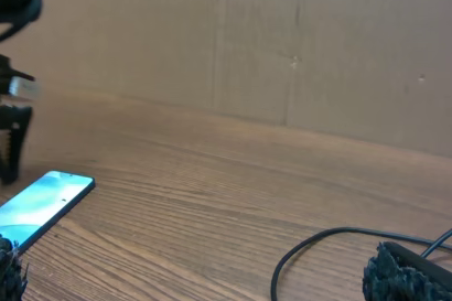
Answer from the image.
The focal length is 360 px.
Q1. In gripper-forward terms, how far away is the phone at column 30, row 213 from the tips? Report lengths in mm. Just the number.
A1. 256

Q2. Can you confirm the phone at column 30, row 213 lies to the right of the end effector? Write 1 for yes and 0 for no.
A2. 0

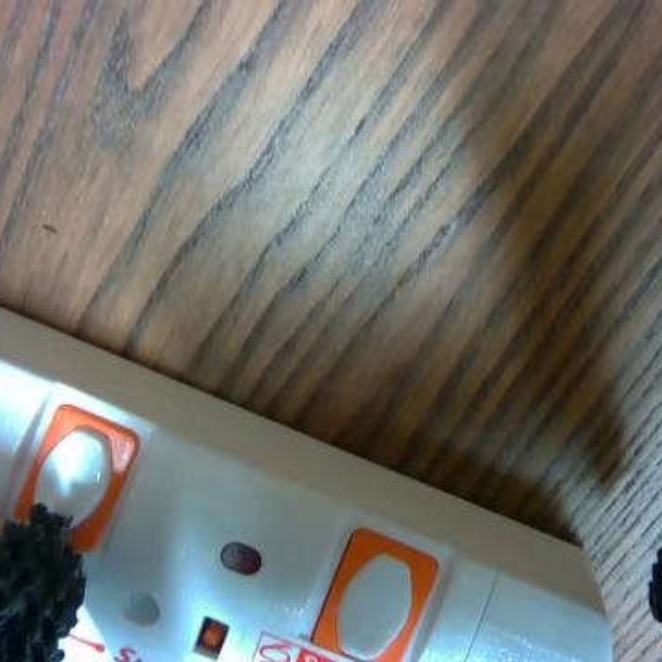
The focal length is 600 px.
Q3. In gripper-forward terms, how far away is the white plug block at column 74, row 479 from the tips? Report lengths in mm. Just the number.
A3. 8

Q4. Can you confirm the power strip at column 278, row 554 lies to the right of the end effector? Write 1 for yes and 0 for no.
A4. 0

